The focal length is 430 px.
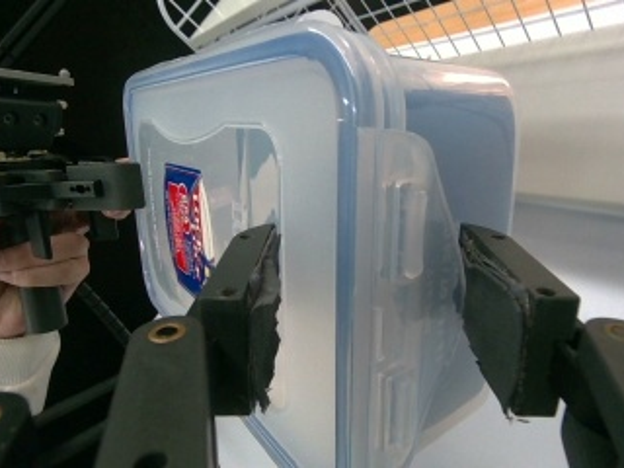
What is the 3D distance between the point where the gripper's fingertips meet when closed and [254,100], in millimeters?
53

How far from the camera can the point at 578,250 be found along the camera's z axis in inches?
9.73

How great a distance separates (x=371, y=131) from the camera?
0.262ft

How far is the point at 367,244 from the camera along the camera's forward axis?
0.085 metres

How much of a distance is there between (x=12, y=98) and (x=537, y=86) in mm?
370

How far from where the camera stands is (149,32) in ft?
3.618

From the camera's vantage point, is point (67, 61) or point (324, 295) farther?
point (67, 61)

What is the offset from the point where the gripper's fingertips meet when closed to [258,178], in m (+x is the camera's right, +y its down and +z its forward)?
(-0.031, -0.023, 0.019)

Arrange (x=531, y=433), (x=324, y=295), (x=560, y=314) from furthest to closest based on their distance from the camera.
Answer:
(x=531, y=433) → (x=324, y=295) → (x=560, y=314)

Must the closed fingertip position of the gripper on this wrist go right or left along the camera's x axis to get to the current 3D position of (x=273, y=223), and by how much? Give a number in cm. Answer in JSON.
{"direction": "left", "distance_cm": 2.5}

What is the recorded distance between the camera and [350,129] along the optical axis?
8.0 cm

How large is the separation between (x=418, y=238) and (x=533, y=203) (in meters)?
0.231

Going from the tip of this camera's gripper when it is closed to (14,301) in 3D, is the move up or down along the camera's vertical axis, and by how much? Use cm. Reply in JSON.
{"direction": "down", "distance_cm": 4.2}

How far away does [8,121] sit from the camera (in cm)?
27.6

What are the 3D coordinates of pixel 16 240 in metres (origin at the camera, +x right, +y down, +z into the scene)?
(-0.178, 0.004, 0.264)

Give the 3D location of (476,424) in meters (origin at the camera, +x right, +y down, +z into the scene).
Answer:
(0.094, 0.108, 0.236)

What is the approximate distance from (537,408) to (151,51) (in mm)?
1244

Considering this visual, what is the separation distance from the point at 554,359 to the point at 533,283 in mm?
14

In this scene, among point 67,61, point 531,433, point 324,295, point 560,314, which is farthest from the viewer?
point 67,61

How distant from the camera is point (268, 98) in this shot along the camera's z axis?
4.24 inches

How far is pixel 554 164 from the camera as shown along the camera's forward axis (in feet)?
0.894

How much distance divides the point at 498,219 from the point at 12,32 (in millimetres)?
1197

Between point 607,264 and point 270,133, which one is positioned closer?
point 270,133

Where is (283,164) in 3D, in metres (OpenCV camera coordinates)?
(-0.007, -0.017, 0.106)

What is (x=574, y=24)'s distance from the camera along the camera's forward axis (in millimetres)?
326

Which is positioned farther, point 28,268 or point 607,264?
point 28,268

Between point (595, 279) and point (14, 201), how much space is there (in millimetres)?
312
